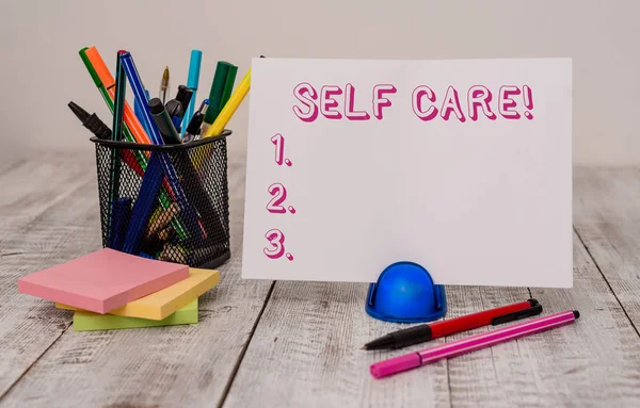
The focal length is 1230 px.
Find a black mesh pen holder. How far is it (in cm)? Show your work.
Pixel: (165, 199)
Edge pixels: (96, 164), (228, 232)
Apparent span = sqrt((228 - 96)**2 + (232 - 164)**2) = 148 px
True span ~ 10.6 cm
Depth = focal length * true span / apparent span = 1230 * 10.6 / 148 = 88.1 cm
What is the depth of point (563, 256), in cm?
81.0
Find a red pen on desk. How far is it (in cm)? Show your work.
Pixel: (454, 325)
Edge pixels: (363, 346), (540, 306)
Apparent span = sqrt((540 - 363)**2 + (346 - 306)**2) = 181 px
True span ~ 11.4 cm
Depth = focal length * true span / apparent span = 1230 * 11.4 / 181 = 77.5 cm
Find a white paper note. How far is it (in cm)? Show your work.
Pixel: (409, 170)
Edge pixels: (249, 167), (569, 170)
Apparent span = sqrt((569 - 249)**2 + (170 - 167)**2) = 320 px
True span ~ 21.2 cm
Depth = focal length * true span / apparent span = 1230 * 21.2 / 320 = 81.5 cm
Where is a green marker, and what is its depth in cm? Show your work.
Pixel: (131, 139)
Edge pixels: (80, 51), (185, 237)
Apparent span = sqrt((185 - 80)**2 + (237 - 51)**2) = 214 px
True span ~ 15.2 cm
Depth = focal length * true span / apparent span = 1230 * 15.2 / 214 = 87.4 cm
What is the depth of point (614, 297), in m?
0.847
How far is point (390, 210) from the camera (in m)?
0.819
